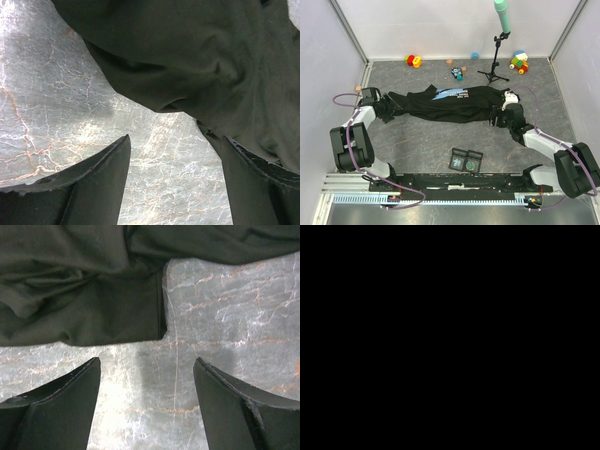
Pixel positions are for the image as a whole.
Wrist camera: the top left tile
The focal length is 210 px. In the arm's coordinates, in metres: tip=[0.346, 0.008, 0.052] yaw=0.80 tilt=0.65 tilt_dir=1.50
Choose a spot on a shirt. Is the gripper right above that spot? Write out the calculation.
Shirt: pixel (220, 62)
Going straight down, the gripper lands at: (150, 116)
Error right in the picture ≈ 0.052 m
Error up in the picture ≈ 0.047 m
Picture right, in the arm's axes = (cos(yaw), sin(yaw)) = (cos(0.80), sin(0.80)) = (0.697, 0.717)
Picture up, in the arm's axes = (-sin(yaw), cos(yaw)) = (-0.717, 0.697)
Move = error right × picture right + error up × picture up = 0.052 × (0.697, 0.717) + 0.047 × (-0.717, 0.697) = (0.003, 0.070) m
Goal = tip + move = (0.346, 0.008) + (0.003, 0.070) = (0.349, 0.078) m
Distance to move = √(0.003² + 0.070²) = 0.070 m
Lined up (within 0.02 m)? 0.070 ≥ 0.02, so no
